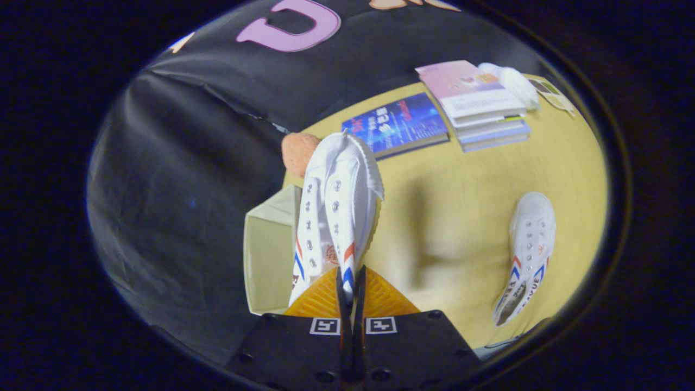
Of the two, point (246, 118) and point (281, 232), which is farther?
point (246, 118)

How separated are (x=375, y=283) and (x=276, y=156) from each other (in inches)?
32.08

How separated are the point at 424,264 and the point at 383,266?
83 mm

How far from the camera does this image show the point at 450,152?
31.3cm

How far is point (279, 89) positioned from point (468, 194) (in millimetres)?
751

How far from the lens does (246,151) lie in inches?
25.19

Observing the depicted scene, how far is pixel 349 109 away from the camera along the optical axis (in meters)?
0.57

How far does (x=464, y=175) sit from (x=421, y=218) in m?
0.13

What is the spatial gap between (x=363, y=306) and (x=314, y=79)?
73.9 centimetres

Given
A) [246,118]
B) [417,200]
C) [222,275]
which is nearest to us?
[417,200]

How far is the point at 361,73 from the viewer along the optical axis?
0.47 meters

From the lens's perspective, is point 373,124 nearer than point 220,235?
Yes

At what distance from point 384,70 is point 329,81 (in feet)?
0.69

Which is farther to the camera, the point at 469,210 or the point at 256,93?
the point at 256,93

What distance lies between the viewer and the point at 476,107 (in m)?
0.20

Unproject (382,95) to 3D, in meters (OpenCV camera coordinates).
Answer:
(0.103, -0.421, 0.502)

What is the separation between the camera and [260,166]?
0.70m

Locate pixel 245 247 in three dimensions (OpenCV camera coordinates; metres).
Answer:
(-0.242, 0.116, 0.341)

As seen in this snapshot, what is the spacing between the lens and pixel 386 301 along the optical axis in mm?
87

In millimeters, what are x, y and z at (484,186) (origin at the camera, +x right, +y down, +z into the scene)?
(236, -33, 256)

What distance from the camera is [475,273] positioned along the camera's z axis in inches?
8.88

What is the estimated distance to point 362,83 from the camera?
0.52m

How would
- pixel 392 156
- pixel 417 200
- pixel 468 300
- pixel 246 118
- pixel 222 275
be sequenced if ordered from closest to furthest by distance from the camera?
pixel 468 300 → pixel 417 200 → pixel 392 156 → pixel 222 275 → pixel 246 118
